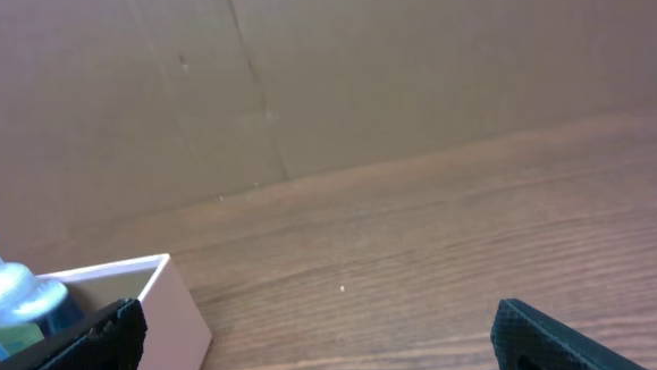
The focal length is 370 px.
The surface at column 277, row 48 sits 549 mm from the camera.
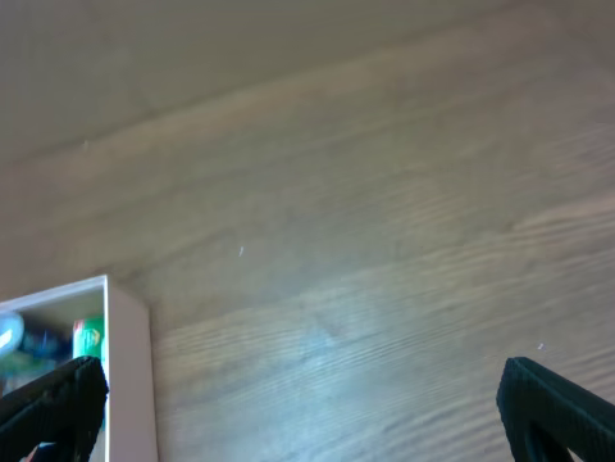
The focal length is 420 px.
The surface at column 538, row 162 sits 548 mm from the camera.
